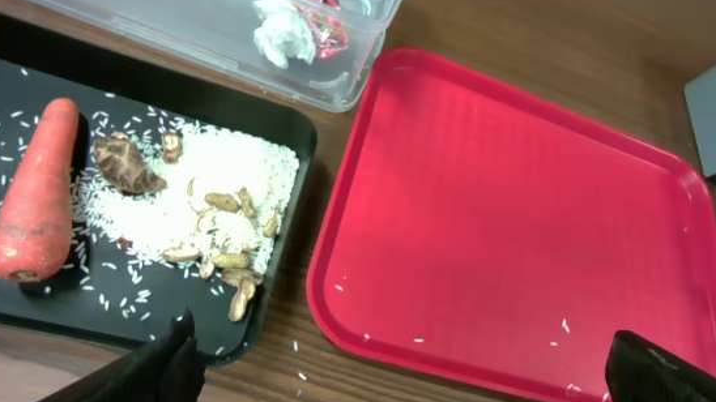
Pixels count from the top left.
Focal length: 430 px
**Fingertips to the orange carrot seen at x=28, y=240, what's the distance, in cm? Answer in JSON.**
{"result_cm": 24.7}

**How far must I push the gripper forward so the fingertips line up with the brown food scrap seen at x=118, y=157, in cm? Answer in JSON.**
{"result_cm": 18.6}

**In 3D, how far are the fingertips from the black tray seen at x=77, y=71, in cm? Answer in JSON.**
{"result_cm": 33.9}

**For alignment with the brown food scrap seen at x=118, y=157, what lateral step should the arm take, in cm? Answer in JSON. Count right as positive.**
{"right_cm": -18.5}

